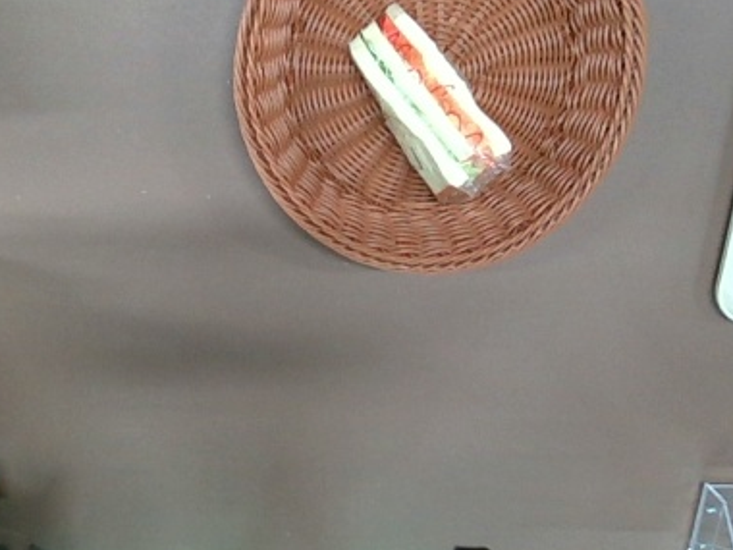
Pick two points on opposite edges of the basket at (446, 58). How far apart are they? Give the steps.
Real size ≈ 29.2 cm
Edges: (236, 58), (645, 58)
Apparent size = 645 - 236 = 409 px
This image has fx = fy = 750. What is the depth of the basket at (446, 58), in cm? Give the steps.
Distance from the camera = focal length × real size / apparent size = 750 × 29.2 / 409 = 53.5 cm
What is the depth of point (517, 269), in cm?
64.5
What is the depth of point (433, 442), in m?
0.704
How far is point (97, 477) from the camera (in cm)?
71.3
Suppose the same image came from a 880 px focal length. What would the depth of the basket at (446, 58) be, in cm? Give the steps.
Distance from the camera = focal length × real size / apparent size = 880 × 29.2 / 409 = 62.8 cm
